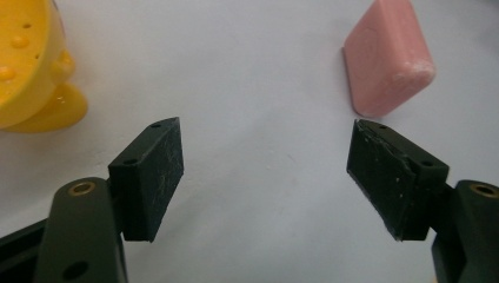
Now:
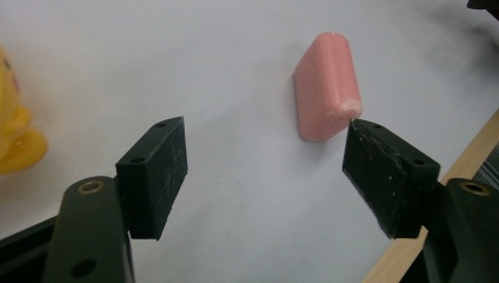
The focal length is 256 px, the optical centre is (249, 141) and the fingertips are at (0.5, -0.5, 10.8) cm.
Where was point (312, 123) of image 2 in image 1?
[372, 92]
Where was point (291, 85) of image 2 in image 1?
[340, 58]
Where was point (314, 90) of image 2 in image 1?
[375, 55]
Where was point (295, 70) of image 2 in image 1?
[345, 42]
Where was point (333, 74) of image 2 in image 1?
[400, 35]
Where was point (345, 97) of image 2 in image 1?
[416, 58]
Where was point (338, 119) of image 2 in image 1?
[408, 83]
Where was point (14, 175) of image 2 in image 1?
[53, 133]
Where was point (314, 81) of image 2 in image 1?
[373, 45]
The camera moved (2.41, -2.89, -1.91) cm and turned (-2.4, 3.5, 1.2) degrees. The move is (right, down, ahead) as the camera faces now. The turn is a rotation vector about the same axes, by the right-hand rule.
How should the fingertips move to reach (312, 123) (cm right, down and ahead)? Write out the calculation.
Same point in image 1: (372, 92)
Lens distortion: small
With the camera's turn undone = (372, 92) rotated by (2.4, -3.5, -1.2) degrees = (353, 80)
Disparity in y = 80 - 123 = -43 px
Pixels from centre = 80 - 141 = -61 px
Depth = (focal length · move down - pixels from centre · move ahead) / disparity = (256 · (-2.89) - (-61) · (-1.91)) / (-43) = (-739.84 - 116.51) / (-43) = -856.35 / (-43) = 19.9 cm
Right of the camera = (x - centre x) · depth / focal length = (312 - 249) · 19.9 / 256 = 4.9 cm
Down from the camera = (y - centre y) · depth / focal length = (123 - 141) · 19.9 / 256 = -1.4 cm
Offset = (right, down, depth) - fingertips = (4.9, -1.4, 19.9) - (0.5, -0.5, 10.8) = (4.4, -0.9, 9.1) cm
If I closed now, would that point be between the fingertips? no
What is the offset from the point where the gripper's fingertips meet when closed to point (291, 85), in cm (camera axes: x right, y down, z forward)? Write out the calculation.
Same point in image 1: (340, 58)
Lens distortion: small
With the camera's turn undone = (340, 58) rotated by (2.4, -3.5, -1.2) degrees = (322, 46)
Disparity in y = 46 - 85 = -39 px
Pixels from centre = 46 - 141 = -95 px
Depth = (focal length · move down - pixels from centre · move ahead) / disparity = (256 · (-2.89) - (-95) · (-1.91)) / (-39) = (-739.84 - 181.45) / (-39) = -921.29 / (-39) = 23.6 cm
Right of the camera = (x - centre x) · depth / focal length = (291 - 249) · 23.6 / 256 = 3.9 cm
Down from the camera = (y - centre y) · depth / focal length = (85 - 141) · 23.6 / 256 = -5.2 cm
Offset = (right, down, depth) - fingertips = (3.9, -5.2, 23.6) - (0.5, -0.5, 10.8) = (3.4, -4.7, 12.8) cm
If I closed now, would that point be between the fingertips? no
